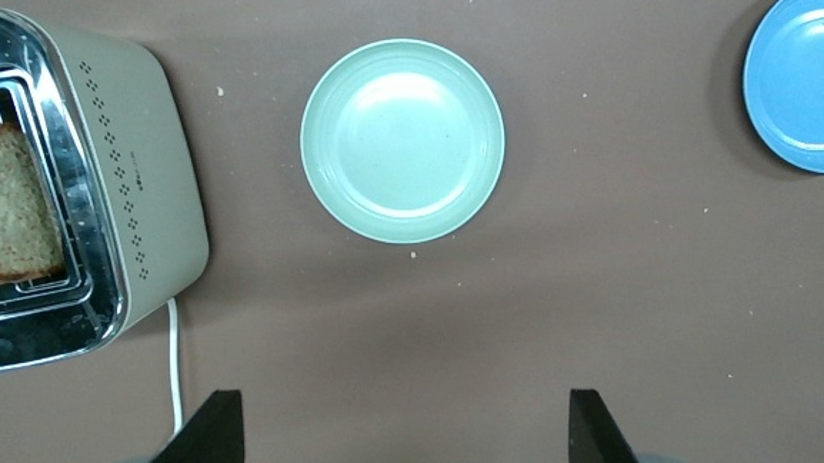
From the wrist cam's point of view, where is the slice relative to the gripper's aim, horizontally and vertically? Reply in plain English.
Getting the TCP in line with the slice takes 27.6 cm left and 1.0 cm up.
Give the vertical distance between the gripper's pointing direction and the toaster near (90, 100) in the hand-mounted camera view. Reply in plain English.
To line the gripper up with the toaster in its own frame, it must move 10.7 cm up.
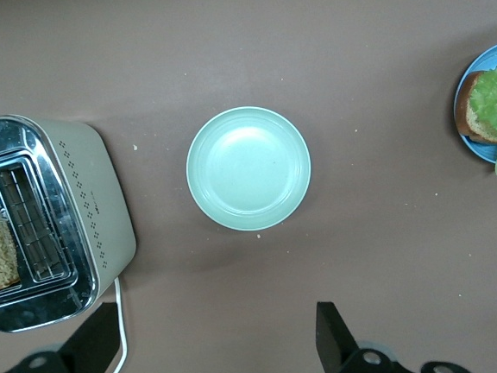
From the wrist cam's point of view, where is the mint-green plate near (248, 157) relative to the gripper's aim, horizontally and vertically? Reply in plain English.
Getting the TCP in line with the mint-green plate takes 2.3 cm right and 6.9 cm up.
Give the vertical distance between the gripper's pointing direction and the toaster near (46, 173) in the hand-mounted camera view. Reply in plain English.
To line the gripper up with the toaster in its own frame, it must move 5.3 cm up.
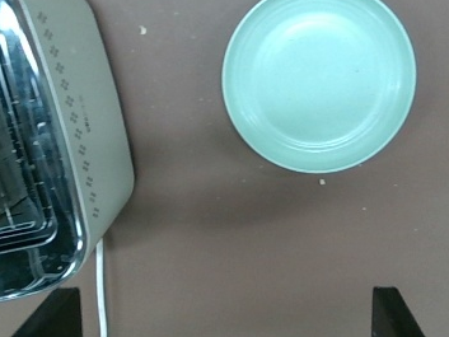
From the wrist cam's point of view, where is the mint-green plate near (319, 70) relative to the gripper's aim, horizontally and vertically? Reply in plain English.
Getting the TCP in line with the mint-green plate takes 7.3 cm right and 7.3 cm up.
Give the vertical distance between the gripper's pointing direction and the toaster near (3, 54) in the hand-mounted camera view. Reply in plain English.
To line the gripper up with the toaster in its own frame, it must move 8.6 cm up.
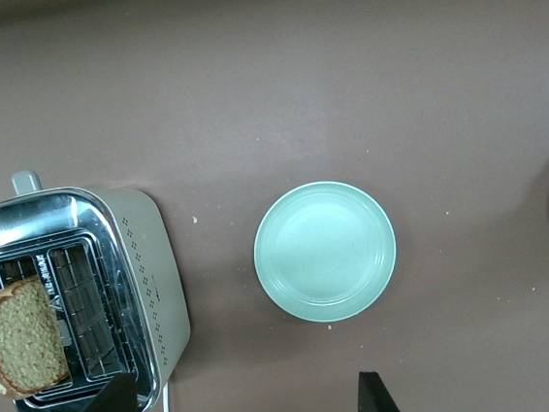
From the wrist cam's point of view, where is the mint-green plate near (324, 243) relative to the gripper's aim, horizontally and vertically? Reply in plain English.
Getting the TCP in line with the mint-green plate takes 8.4 cm right and 2.0 cm up.
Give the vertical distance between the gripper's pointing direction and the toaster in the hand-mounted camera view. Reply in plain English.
To line the gripper up with the toaster in its own frame, it must move 3.7 cm up.
